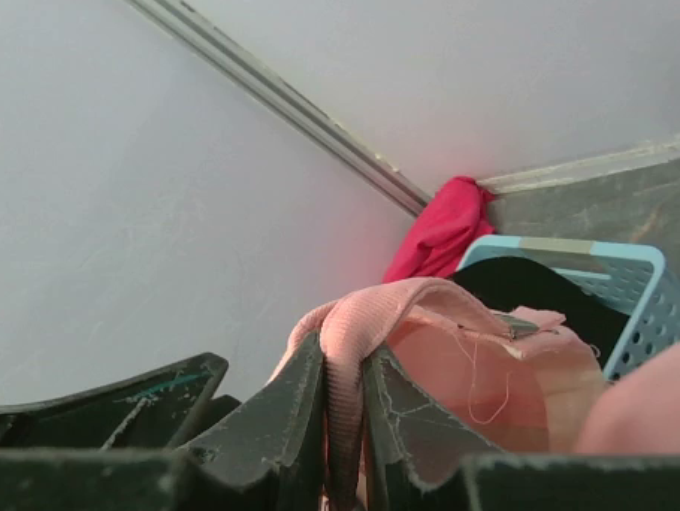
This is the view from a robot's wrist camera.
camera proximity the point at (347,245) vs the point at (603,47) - The point at (603,47).
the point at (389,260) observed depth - 87 centimetres.
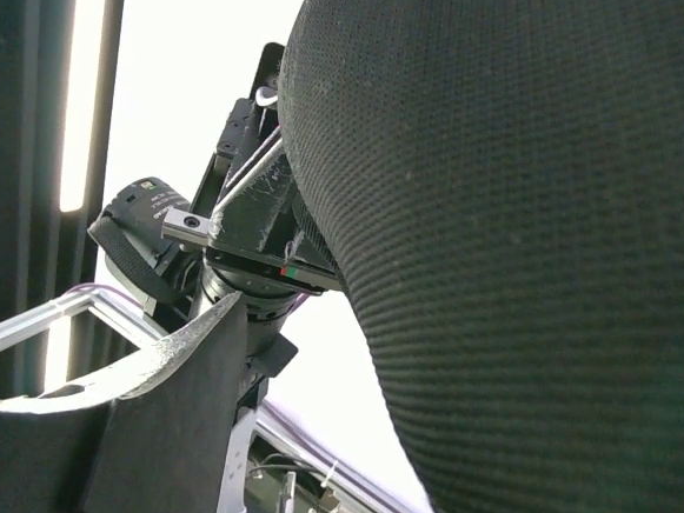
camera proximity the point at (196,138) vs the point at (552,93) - The point at (552,93).
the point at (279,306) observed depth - 24 centimetres.
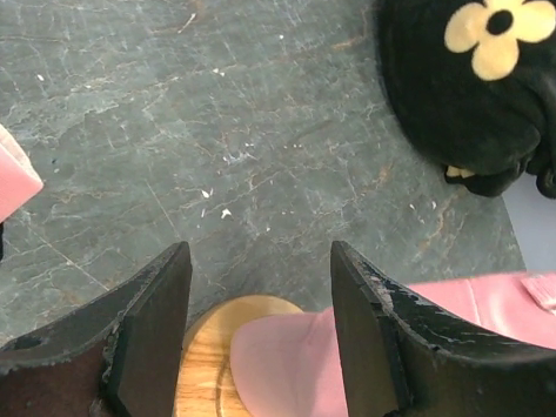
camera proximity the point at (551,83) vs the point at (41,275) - The point at (41,275).
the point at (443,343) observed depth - 7 centimetres.
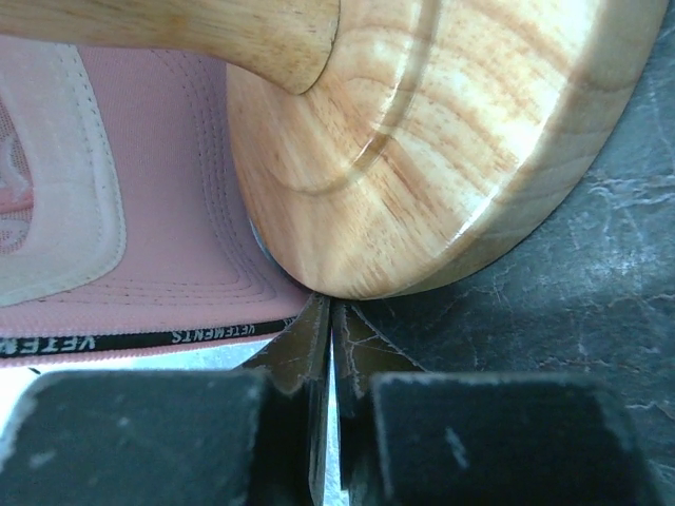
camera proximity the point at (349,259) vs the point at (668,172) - The point at (668,172).
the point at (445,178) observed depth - 8 centimetres.
